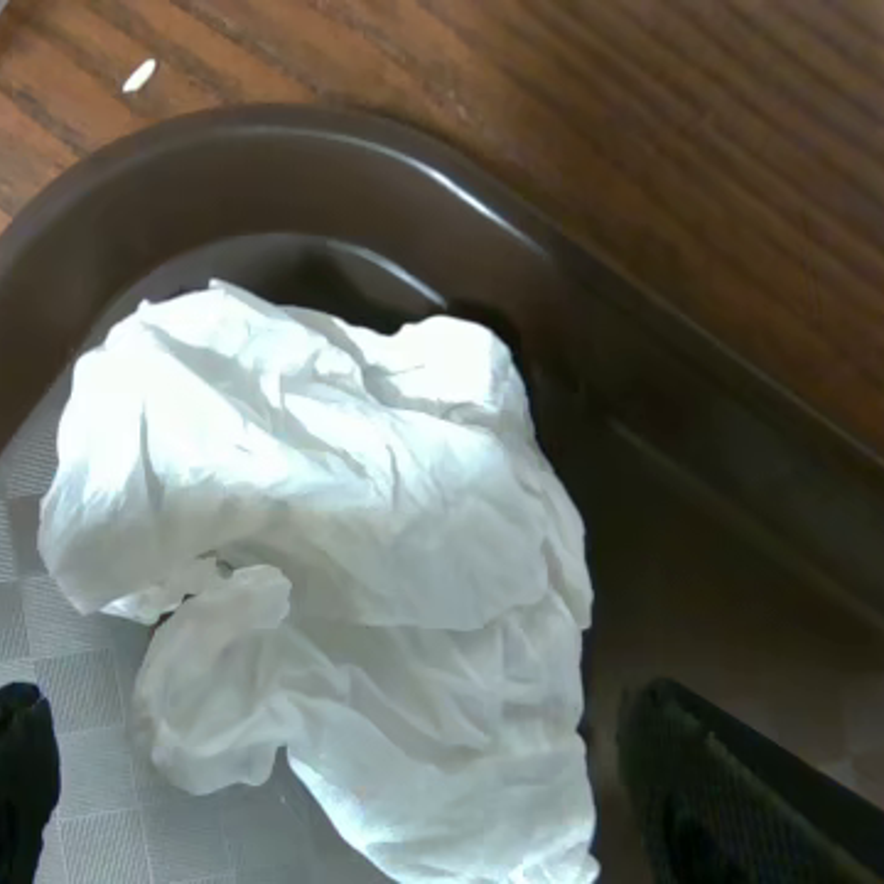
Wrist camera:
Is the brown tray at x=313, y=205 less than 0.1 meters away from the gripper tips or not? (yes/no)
Yes

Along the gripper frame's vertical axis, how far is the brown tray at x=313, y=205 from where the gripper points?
Up: 0.051 meters

